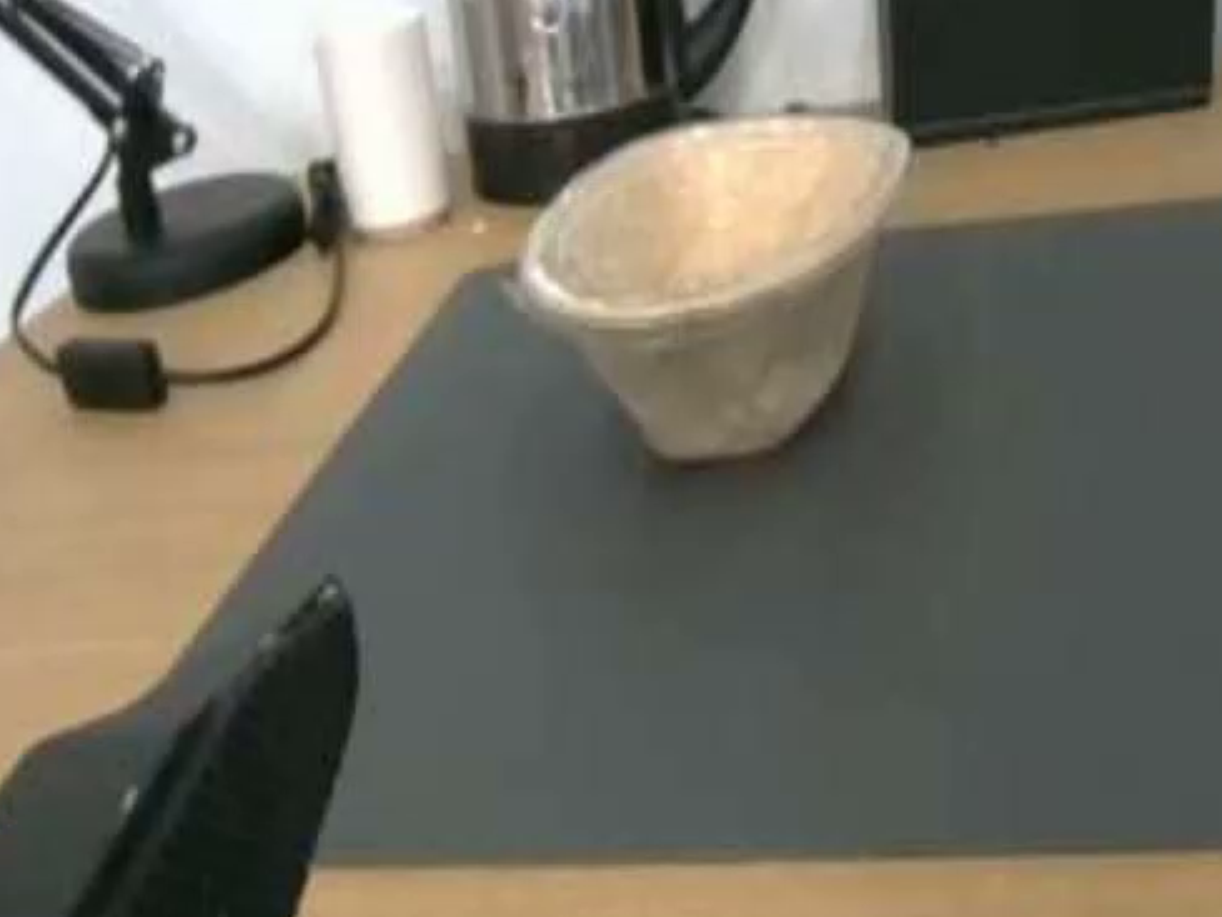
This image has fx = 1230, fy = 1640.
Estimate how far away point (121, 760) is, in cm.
9.3
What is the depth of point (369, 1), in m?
0.911
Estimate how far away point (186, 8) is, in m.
0.926
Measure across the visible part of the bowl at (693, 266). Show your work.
True size: about 13.1 cm
Edges: (540, 220), (859, 316)
Apparent size = sqrt((859 - 540)^2 + (316 - 220)^2) = 333 px
